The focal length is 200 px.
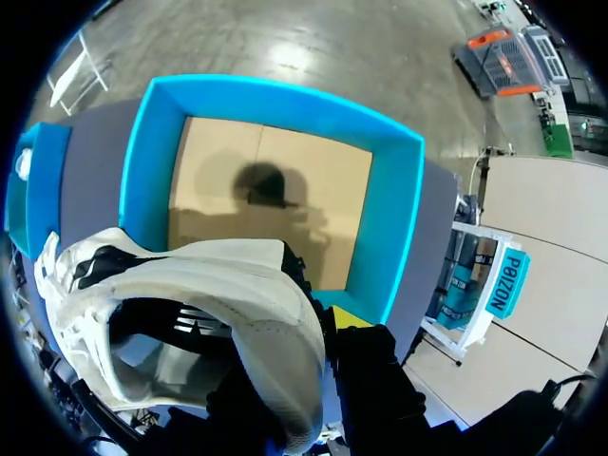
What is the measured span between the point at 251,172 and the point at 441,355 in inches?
76.10

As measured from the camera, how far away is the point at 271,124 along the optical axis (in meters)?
0.294

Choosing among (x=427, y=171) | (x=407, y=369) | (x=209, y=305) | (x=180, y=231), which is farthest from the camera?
(x=407, y=369)

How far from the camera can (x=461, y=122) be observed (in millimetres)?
1378

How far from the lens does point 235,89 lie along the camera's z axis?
0.174 metres

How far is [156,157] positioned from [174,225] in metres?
0.129

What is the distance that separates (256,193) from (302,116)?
14.5 cm

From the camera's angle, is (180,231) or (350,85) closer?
(180,231)

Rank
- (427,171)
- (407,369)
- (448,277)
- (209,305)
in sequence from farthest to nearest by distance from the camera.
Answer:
(407,369) → (448,277) → (427,171) → (209,305)

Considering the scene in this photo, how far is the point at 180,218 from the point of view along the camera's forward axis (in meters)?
0.284

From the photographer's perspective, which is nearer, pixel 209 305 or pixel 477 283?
pixel 209 305

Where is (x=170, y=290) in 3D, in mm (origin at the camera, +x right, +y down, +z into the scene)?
(-63, 24, 67)

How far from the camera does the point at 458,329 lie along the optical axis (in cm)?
113.0

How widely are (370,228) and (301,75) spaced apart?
117.6cm

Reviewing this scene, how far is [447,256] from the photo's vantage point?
120.1 centimetres

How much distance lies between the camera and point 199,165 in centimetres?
27.7

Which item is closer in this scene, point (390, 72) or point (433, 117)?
point (390, 72)

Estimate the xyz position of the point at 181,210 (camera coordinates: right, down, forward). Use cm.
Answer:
(-22.9, -3.9, 28.2)

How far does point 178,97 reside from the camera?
0.172 meters

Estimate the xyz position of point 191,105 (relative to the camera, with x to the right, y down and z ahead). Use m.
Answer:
(-0.187, -0.190, 0.208)

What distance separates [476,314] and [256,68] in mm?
2039

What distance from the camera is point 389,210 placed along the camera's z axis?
30.5cm

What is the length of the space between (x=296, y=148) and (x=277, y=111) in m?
0.087
